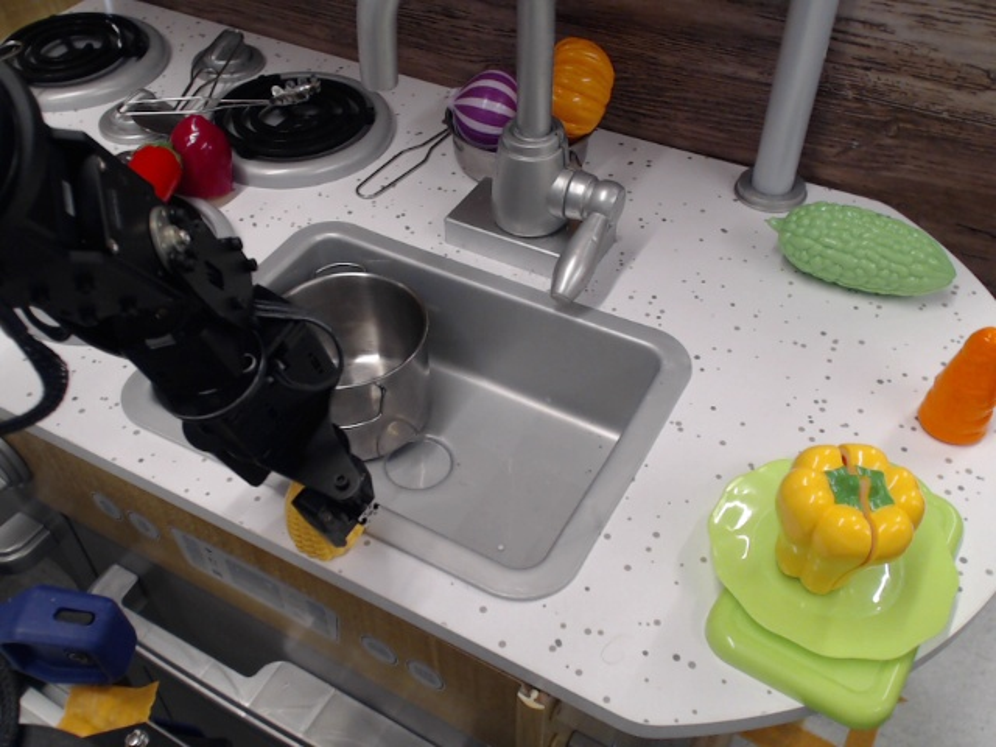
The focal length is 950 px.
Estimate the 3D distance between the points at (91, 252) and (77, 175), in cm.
2.5
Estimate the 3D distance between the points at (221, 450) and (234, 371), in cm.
9.1
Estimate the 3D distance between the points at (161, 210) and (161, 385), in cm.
6.9
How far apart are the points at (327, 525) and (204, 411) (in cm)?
7.4
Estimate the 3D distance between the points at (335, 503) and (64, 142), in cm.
17.3
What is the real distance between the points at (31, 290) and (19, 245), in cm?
3.1
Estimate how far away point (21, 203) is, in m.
0.192
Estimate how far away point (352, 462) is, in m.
0.363
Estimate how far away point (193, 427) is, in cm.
38.4
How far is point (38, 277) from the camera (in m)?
0.227
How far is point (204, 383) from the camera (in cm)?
31.5
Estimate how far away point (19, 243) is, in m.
0.206
